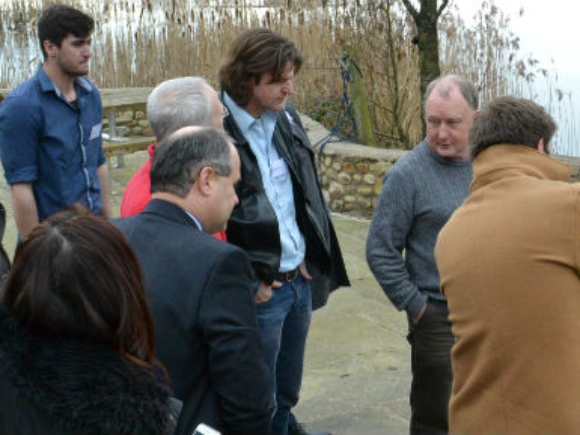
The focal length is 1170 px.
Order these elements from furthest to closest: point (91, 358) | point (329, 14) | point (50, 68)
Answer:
point (329, 14), point (50, 68), point (91, 358)

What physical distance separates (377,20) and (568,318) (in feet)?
24.3

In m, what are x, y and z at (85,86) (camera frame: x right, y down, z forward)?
(-0.71, -0.45, 4.10)

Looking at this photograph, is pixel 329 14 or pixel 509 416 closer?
pixel 509 416

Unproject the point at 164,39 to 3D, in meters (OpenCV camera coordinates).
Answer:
(-1.21, -1.72, 11.42)

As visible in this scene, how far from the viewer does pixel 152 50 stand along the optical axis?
37.7 feet

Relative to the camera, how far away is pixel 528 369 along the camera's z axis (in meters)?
2.47

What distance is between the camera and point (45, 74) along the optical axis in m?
3.93

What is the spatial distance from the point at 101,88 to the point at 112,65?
1.03ft

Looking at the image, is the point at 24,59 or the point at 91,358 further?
the point at 24,59

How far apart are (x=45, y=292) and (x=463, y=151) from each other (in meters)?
1.91

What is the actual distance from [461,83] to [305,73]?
7.17m

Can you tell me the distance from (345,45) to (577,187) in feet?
22.2

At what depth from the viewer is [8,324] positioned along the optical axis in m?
1.86

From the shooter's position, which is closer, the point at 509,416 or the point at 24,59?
the point at 509,416

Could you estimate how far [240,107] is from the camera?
3425 mm

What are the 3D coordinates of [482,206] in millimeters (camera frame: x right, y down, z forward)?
(417, -23, 2514)

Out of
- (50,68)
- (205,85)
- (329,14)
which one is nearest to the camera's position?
(205,85)

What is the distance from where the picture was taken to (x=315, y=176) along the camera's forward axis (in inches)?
145

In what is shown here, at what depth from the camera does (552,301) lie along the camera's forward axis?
240 cm

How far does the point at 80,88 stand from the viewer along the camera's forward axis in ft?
13.4

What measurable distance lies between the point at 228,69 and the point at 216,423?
1.32 m

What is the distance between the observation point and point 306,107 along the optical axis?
1064 cm
